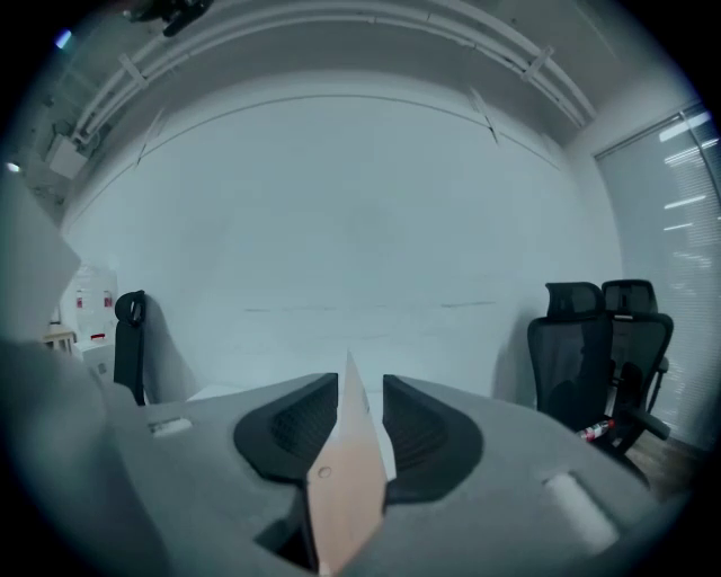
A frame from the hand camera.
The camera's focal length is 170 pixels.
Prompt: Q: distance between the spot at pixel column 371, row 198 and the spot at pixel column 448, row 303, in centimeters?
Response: 49.5 centimeters

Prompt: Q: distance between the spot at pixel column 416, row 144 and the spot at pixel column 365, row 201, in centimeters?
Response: 41.0 centimeters

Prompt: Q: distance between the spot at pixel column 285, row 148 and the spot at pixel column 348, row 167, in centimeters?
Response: 30.4 centimeters

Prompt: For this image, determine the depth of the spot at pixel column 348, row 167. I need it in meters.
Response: 0.595 meters

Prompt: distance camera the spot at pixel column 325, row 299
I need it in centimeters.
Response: 57.0 centimeters

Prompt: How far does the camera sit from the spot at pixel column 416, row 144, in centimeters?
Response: 62.6 centimeters

